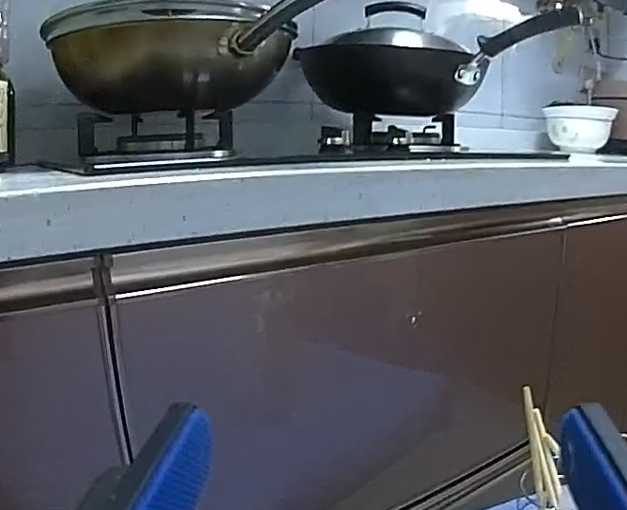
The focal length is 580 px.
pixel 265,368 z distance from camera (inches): 18.9
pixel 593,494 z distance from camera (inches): 3.8
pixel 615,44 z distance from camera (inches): 63.8
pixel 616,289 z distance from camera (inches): 32.2
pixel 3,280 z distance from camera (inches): 13.8
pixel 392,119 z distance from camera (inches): 36.8
